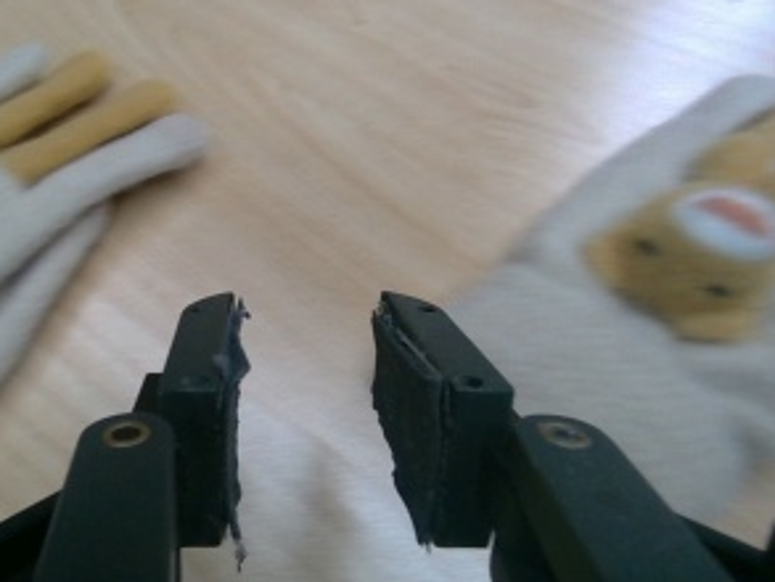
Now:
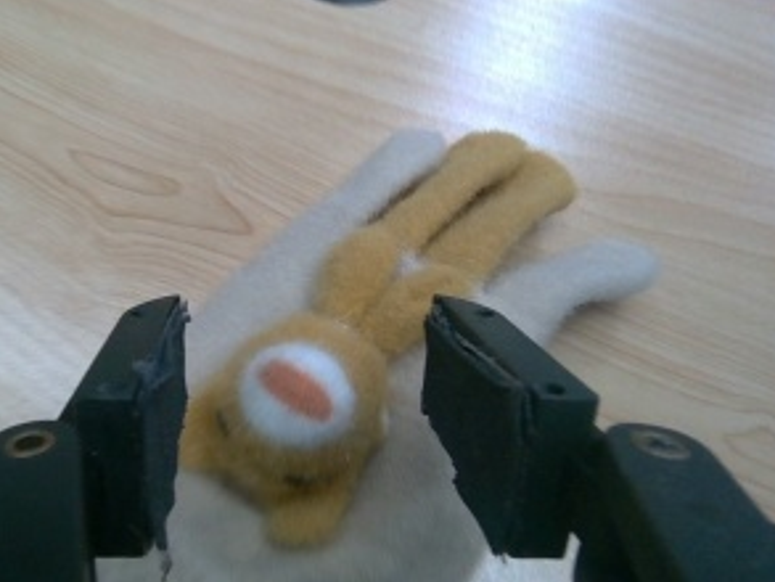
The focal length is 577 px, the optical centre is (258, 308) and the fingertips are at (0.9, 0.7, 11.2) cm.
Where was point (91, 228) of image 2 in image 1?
[469, 124]
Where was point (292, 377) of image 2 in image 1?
[733, 207]
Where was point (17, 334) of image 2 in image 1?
[424, 187]
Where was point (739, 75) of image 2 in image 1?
out of view
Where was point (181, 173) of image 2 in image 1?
[538, 92]
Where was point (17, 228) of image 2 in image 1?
[413, 115]
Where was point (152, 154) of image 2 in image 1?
[511, 75]
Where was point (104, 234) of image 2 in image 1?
[481, 129]
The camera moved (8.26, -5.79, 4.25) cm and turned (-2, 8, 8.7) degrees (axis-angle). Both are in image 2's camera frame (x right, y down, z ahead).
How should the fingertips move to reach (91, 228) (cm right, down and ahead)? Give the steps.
Same point in image 1: (469, 124)
Lens distortion: small
Without the rotation = (469, 124) rotated by (2, -8, -8.7) degrees = (353, 86)
Parallax in x = 353 − 91 = 262 px
Pixels from centre = 353 − 258 = 95 px
Depth = (focal length × move right − pixels from centre × move ahead) / parallax = (577 × 8.26 − 95 × 4.25) / 262 = (4766.02 − 403.75) / 262 = 4362.27 / 262 = 16.6 cm
Right of the camera = (x − centre x) × depth / focal length = (91 − 258) × 16.6 / 577 = -4.8 cm
Down from the camera = (y − centre y) × depth / focal length = (228 − 308) × 16.6 / 577 = -2.3 cm
Offset = (right, down, depth) − fingertips = (-4.8, -2.3, 16.6) − (0.9, 0.7, 11.2) = (-5.7, -3.0, 5.4) cm
If I closed now, would that point be between the fingertips? no
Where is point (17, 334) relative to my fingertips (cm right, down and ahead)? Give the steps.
Same point in image 1: (424, 187)
Lens distortion: small
Without the rotation = (424, 187) rotated by (2, -8, -8.7) degrees = (320, 152)
Parallax in x = 320 − 17 = 303 px
Pixels from centre = 320 − 258 = 62 px
Depth = (focal length × move right − pixels from centre × move ahead) / parallax = (577 × 8.26 − 62 × 4.25) / 303 = (4766.02 − 263.5) / 303 = 4502.52 / 303 = 14.9 cm
Right of the camera = (x − centre x) × depth / focal length = (17 − 258) × 14.9 / 577 = -6.2 cm
Down from the camera = (y − centre y) × depth / focal length = (334 − 308) × 14.9 / 577 = 0.7 cm
Offset = (right, down, depth) − fingertips = (-6.2, 0.7, 14.9) − (0.9, 0.7, 11.2) = (-7.1, 0.0, 3.7) cm
If I closed now, would that point be between the fingertips? no
